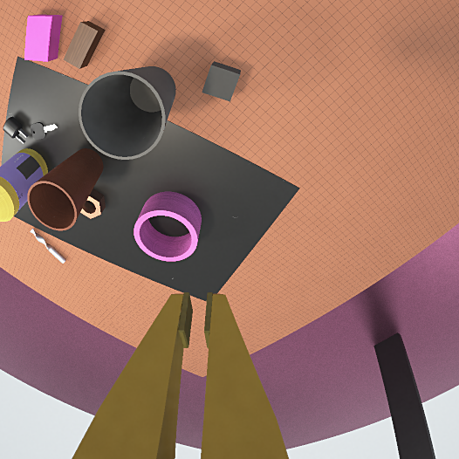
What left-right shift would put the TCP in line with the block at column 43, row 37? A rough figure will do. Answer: 9 in left.
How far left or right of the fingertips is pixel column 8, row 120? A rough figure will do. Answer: Should be 13 in left.
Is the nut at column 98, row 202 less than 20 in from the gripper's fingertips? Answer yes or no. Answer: yes
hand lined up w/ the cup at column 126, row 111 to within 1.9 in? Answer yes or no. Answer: no
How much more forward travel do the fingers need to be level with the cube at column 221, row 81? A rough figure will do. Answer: The cube at column 221, row 81 is 11 in ahead.
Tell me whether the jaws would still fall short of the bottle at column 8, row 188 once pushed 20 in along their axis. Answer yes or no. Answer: no
